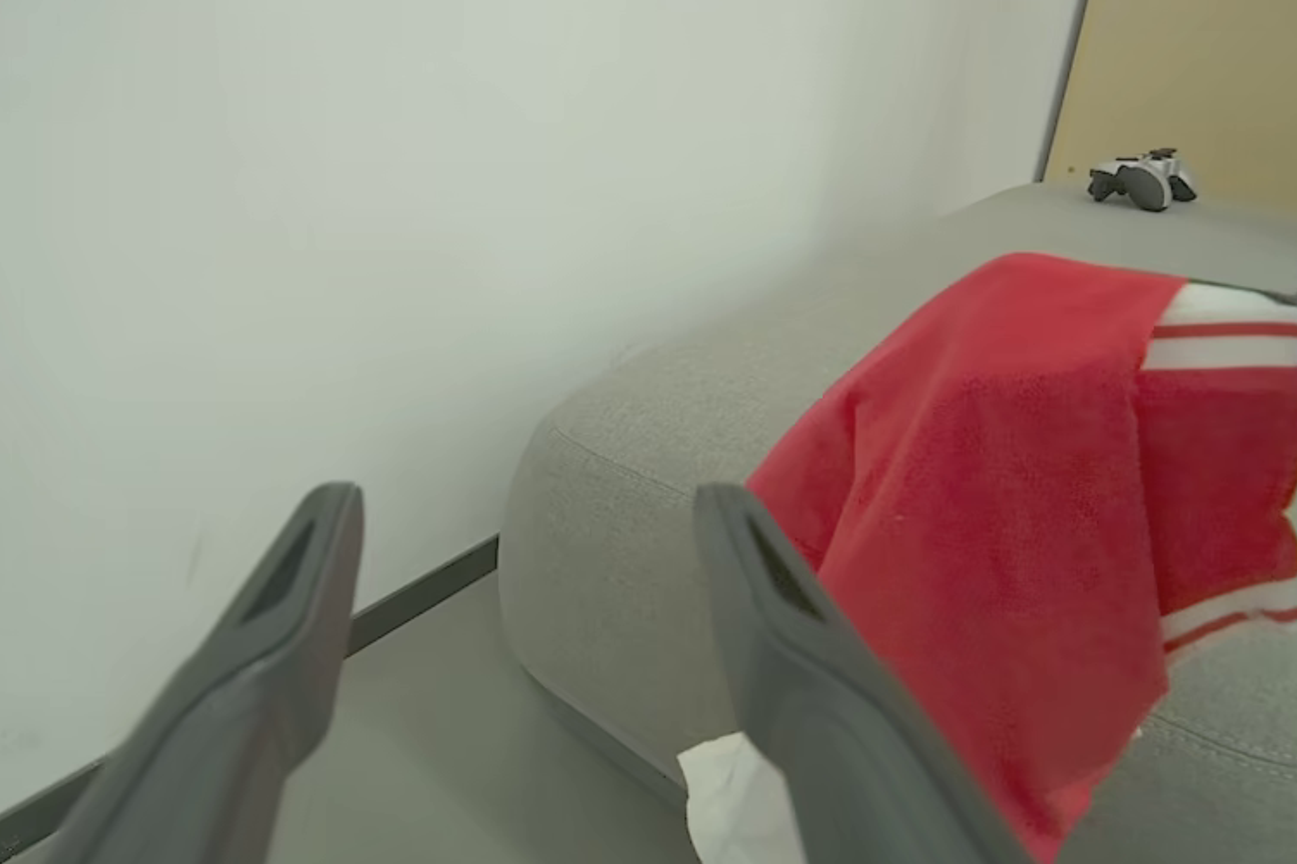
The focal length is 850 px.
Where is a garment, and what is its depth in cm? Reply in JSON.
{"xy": [1025, 487], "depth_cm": 23.0}
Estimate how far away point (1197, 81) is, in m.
1.75
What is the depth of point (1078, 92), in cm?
188.8
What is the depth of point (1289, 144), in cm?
168.6
